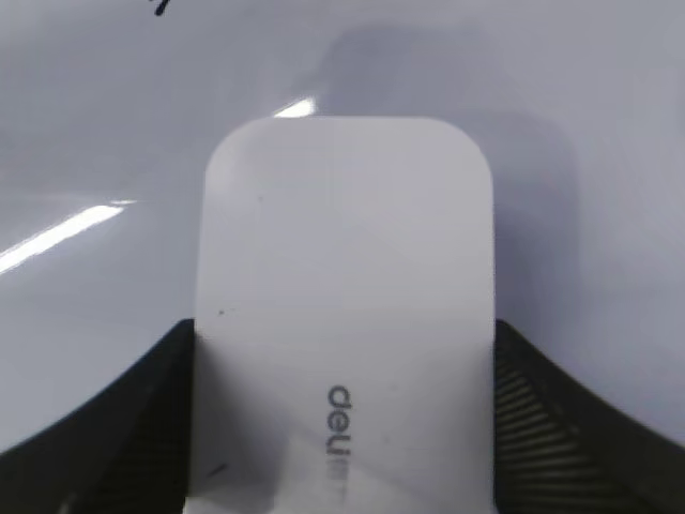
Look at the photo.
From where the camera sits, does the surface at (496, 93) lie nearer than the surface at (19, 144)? yes
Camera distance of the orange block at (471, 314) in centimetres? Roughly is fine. I can't find the orange block in this picture.
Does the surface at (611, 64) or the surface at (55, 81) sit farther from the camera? the surface at (55, 81)
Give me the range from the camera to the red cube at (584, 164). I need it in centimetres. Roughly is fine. I'd need a view that shows the red cube, and this one doesn't.
